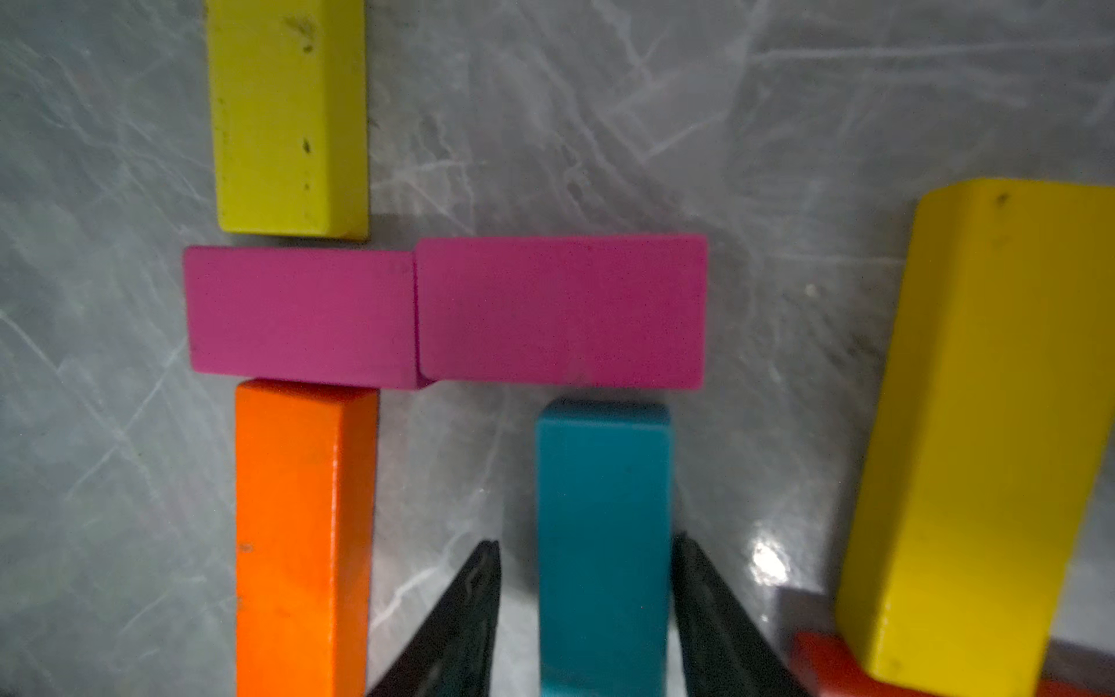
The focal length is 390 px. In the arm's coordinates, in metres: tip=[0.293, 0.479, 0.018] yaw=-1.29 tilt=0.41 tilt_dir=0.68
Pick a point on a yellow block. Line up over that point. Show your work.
Yellow block: at (977, 434)
Spot straight below the gripper: (573, 564)
Error right in the image ≈ 0.074 m
Error up in the image ≈ 0.038 m
Image right, in the arm's axes = (cos(yaw), sin(yaw)) = (cos(-1.29), sin(-1.29)) = (0.277, -0.961)
Image up, in the arm's axes = (-sin(yaw), cos(yaw)) = (0.961, 0.277)
Move = error right × image right + error up × image up = 0.074 × (0.277, -0.961) + 0.038 × (0.961, 0.277) = (0.057, -0.061) m
New position = tip + move = (0.293, 0.479) + (0.057, -0.061) = (0.350, 0.418) m
Length of the move = √(0.057² + (-0.061)²) = 0.083 m
Lined up to begin with (within 0.02 m)? 0.083 ≥ 0.02, so no
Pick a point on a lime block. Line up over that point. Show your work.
Lime block: at (288, 114)
Spot straight below the gripper: (573, 564)
Error right in the image ≈ -0.061 m
Error up in the image ≈ 0.097 m
Image right, in the arm's axes = (cos(yaw), sin(yaw)) = (cos(-1.29), sin(-1.29)) = (0.277, -0.961)
Image up, in the arm's axes = (-sin(yaw), cos(yaw)) = (0.961, 0.277)
Move = error right × image right + error up × image up = -0.061 × (0.277, -0.961) + 0.097 × (0.961, 0.277) = (0.076, 0.085) m
New position = tip + move = (0.293, 0.479) + (0.076, 0.085) = (0.369, 0.564) m
Length of the move = √(0.076² + 0.085²) = 0.114 m
Lined up to begin with (within 0.02 m)? 0.114 ≥ 0.02, so no
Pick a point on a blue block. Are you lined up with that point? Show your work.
Blue block: at (602, 471)
Spot straight below the gripper: (573, 564)
Error right in the image ≈ 0.007 m
Error up in the image ≈ 0.026 m
Image right, in the arm's axes = (cos(yaw), sin(yaw)) = (cos(-1.29), sin(-1.29)) = (0.277, -0.961)
Image up, in the arm's axes = (-sin(yaw), cos(yaw)) = (0.961, 0.277)
Move = error right × image right + error up × image up = 0.007 × (0.277, -0.961) + 0.026 × (0.961, 0.277) = (0.027, 0.000) m
New position = tip + move = (0.293, 0.479) + (0.027, 0.000) = (0.320, 0.479) m
Length of the move = √(0.027² + 0.000²) = 0.027 m
Lined up (within 0.02 m)? 0.027 ≥ 0.02, so no
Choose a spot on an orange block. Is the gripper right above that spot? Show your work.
Orange block: at (306, 538)
Spot straight below the gripper: (573, 564)
Error right in the image ≈ -0.065 m
Error up in the image ≈ 0.004 m
Image right, in the arm's axes = (cos(yaw), sin(yaw)) = (cos(-1.29), sin(-1.29)) = (0.277, -0.961)
Image up, in the arm's axes = (-sin(yaw), cos(yaw)) = (0.961, 0.277)
Move = error right × image right + error up × image up = -0.065 × (0.277, -0.961) + 0.004 × (0.961, 0.277) = (-0.014, 0.064) m
New position = tip + move = (0.293, 0.479) + (-0.014, 0.064) = (0.279, 0.543) m
Length of the move = √((-0.014)² + 0.064²) = 0.066 m
Lined up (within 0.02 m)? 0.066 ≥ 0.02, so no
